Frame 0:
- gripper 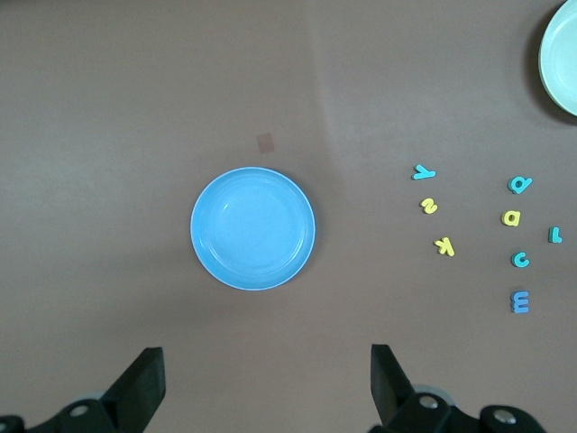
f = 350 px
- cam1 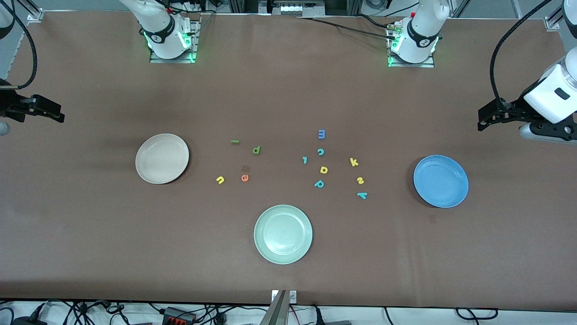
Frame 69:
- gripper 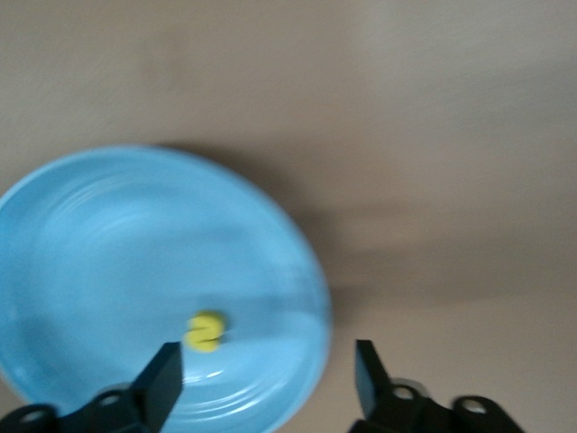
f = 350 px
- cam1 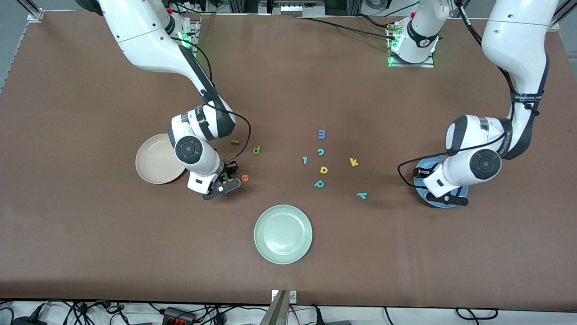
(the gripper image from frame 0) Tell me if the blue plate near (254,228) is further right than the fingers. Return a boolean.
False

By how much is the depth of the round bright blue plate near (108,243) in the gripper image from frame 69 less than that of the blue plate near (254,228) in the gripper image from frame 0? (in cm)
37.5 centimetres

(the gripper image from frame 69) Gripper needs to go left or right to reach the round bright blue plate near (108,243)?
Left

